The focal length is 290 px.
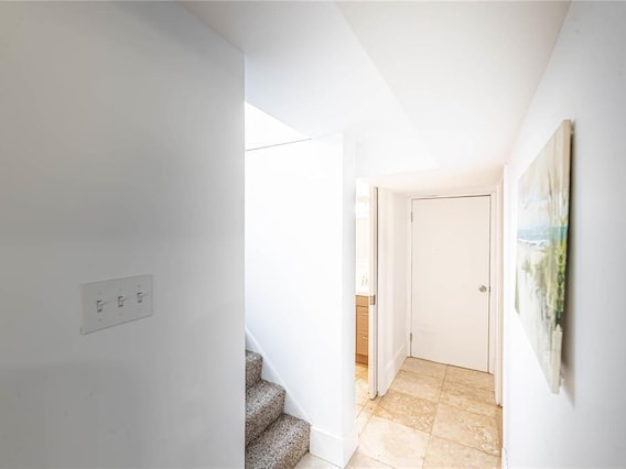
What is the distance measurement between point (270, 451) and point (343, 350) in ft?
2.45

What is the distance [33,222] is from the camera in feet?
1.90

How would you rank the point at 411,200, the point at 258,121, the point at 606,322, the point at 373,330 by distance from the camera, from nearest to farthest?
the point at 606,322 → the point at 258,121 → the point at 373,330 → the point at 411,200

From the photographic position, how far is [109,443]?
2.34 ft

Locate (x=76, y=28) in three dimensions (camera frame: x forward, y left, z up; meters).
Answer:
(0.65, 0.54, 0.47)

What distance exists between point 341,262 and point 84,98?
4.94 feet

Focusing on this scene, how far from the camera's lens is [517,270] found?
131cm

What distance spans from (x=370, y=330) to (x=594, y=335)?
228 centimetres

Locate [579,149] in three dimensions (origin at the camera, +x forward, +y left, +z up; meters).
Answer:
(0.64, -0.58, 0.19)

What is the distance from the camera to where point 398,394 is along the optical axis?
9.15 ft

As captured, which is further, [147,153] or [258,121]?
[258,121]

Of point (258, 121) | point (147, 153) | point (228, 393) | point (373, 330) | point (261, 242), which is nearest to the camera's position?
point (147, 153)

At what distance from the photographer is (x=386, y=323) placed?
9.68ft

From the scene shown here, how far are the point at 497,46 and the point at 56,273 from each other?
1393mm

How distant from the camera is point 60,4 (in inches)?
24.3

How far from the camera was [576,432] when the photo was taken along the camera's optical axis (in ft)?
2.10

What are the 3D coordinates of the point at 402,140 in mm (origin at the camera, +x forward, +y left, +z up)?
(1990, -618, 651)

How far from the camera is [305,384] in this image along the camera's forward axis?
2.04 meters

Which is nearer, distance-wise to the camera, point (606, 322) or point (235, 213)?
point (606, 322)

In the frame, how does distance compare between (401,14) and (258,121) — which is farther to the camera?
(258,121)

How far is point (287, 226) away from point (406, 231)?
6.35 feet

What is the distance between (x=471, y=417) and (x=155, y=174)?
9.69 feet

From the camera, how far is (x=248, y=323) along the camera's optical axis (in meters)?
2.28
